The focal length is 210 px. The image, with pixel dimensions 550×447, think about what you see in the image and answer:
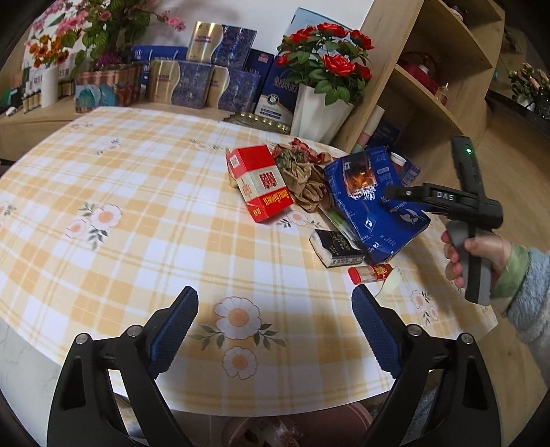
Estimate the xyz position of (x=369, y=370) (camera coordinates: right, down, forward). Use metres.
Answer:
(0.093, 0.138, 0.156)

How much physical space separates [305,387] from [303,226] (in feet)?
0.646

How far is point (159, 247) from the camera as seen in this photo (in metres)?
0.180

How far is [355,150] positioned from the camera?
62.0 cm

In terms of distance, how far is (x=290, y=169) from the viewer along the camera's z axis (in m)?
0.308

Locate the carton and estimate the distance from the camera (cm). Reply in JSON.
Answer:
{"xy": [260, 186], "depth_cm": 23.9}

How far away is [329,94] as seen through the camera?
1.379 ft

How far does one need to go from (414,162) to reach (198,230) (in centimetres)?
94.4

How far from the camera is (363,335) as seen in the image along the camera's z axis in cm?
18.5

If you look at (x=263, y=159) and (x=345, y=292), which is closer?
(x=345, y=292)

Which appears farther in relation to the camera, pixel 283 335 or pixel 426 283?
pixel 426 283

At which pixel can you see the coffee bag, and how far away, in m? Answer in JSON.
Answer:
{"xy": [375, 203], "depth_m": 0.275}

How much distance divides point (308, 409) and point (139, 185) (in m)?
0.299

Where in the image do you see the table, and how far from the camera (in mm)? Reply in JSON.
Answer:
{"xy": [138, 206], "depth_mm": 203}

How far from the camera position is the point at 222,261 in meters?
0.196

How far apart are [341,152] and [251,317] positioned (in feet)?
1.841

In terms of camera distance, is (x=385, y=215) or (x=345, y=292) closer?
(x=345, y=292)

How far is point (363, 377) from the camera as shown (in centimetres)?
14.9

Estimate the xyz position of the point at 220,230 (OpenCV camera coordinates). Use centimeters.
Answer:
(-5.7, 0.2, 22.4)

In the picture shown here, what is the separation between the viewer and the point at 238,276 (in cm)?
19.1
